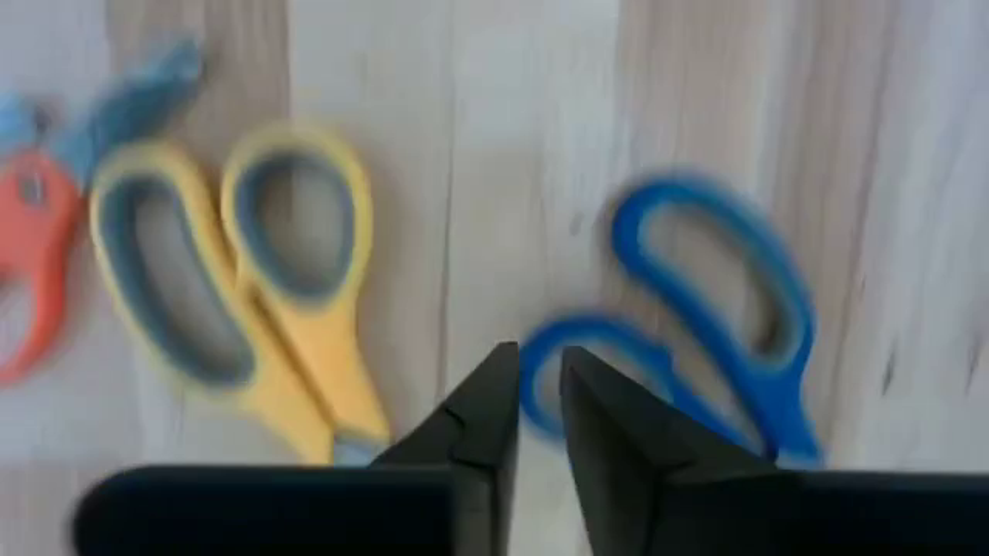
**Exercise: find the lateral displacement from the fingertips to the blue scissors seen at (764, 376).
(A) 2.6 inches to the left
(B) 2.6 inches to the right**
(B) 2.6 inches to the right

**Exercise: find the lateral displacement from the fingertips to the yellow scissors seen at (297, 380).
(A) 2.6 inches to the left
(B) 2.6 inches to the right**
(A) 2.6 inches to the left

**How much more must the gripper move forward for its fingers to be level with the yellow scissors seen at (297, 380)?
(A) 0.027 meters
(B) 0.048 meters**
(A) 0.027 meters

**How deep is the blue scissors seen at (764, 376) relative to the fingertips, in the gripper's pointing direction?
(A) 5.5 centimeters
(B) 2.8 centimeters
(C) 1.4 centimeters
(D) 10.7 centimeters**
(B) 2.8 centimeters

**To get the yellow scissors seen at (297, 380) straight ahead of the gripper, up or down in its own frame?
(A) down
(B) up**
(A) down

